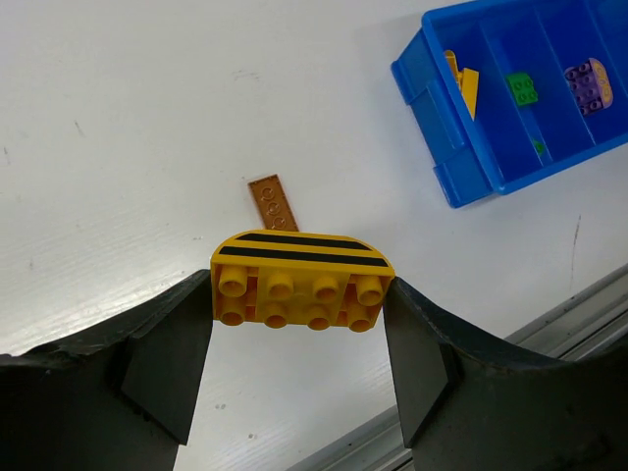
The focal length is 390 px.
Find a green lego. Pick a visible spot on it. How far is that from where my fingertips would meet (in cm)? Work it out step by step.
Where the fingertips would meet: pixel (298, 282), depth: about 14.9 cm
Green lego: pixel (520, 82), depth: about 46.7 cm
Ahead = object depth - fingertip depth = 46.7 - 14.9 = 31.8 cm
Right of the fingertips: about 25.9 cm
Down from the fingertips: about -20.8 cm
Total distance = sqrt(ahead^2 + right^2 + down^2) = sqrt(31.8^2 + 25.9^2 + (-20.8)^2) = 46.0 cm
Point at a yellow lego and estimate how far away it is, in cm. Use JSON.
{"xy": [278, 279], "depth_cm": 12.7}
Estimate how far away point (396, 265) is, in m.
0.422
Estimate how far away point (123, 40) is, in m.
0.383
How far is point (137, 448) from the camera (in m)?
0.085
